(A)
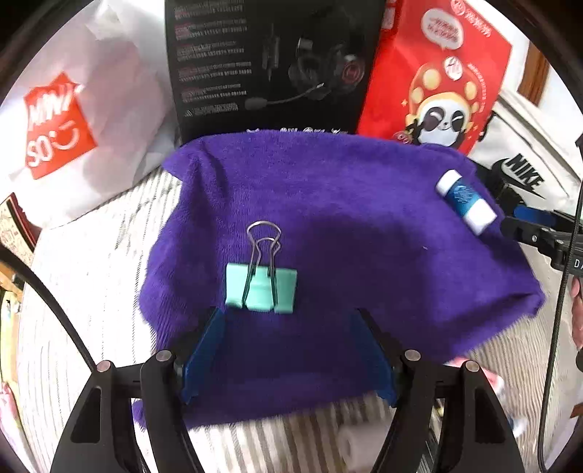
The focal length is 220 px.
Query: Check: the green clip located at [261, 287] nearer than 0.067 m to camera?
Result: no
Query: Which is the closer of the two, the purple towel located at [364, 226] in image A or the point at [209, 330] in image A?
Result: the point at [209, 330] in image A
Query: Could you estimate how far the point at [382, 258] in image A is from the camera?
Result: about 0.162 m
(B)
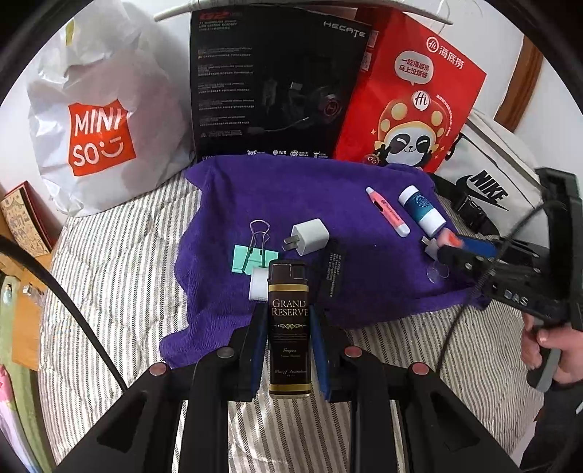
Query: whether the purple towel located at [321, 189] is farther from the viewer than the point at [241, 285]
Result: yes
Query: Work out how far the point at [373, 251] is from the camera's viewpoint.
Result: about 0.250 m
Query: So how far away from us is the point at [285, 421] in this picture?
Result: about 0.148 m
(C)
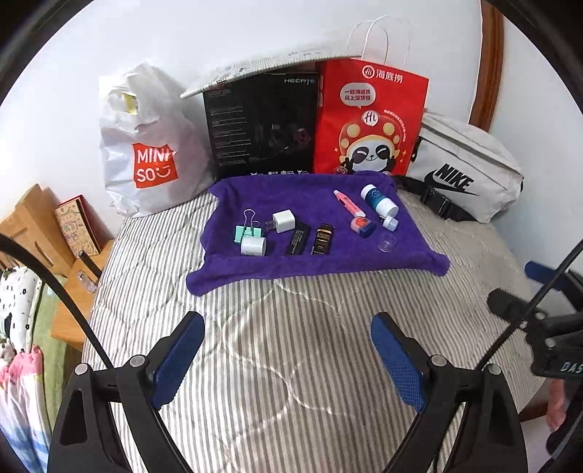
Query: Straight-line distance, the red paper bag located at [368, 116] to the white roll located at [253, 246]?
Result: about 0.336 m
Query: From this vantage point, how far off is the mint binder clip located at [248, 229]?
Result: about 0.343 m
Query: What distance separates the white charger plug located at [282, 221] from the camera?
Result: about 0.346 m
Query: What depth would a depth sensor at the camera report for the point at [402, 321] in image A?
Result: about 0.136 m
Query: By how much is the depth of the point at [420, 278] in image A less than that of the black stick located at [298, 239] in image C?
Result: 0.184 m
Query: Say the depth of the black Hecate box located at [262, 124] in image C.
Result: about 0.370 m
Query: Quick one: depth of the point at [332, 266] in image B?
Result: about 0.216 m
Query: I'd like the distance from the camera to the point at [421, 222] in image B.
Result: about 0.273 m
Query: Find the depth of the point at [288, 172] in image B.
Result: about 0.278 m
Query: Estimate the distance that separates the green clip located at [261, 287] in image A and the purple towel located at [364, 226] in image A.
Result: about 0.104 m
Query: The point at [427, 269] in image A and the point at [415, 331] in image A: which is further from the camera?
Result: the point at [427, 269] in image A
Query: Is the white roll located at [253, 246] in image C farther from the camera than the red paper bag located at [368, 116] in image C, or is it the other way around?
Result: the red paper bag
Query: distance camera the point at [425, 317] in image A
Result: about 0.138 m
